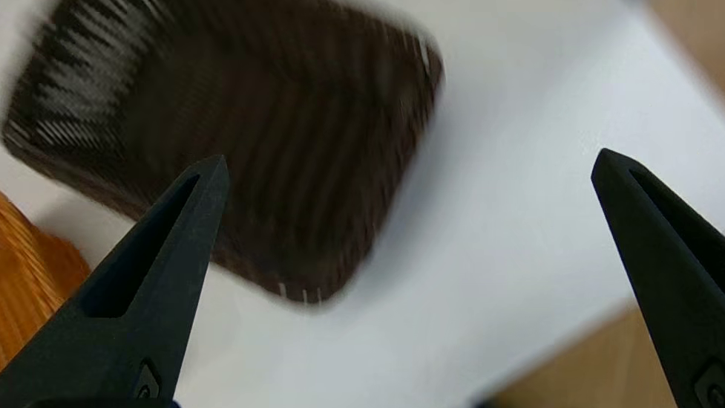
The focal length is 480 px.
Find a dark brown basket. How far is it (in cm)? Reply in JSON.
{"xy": [201, 60], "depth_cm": 44.5}
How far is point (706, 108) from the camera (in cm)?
38.8
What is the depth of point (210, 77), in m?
0.442
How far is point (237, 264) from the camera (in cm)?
30.7
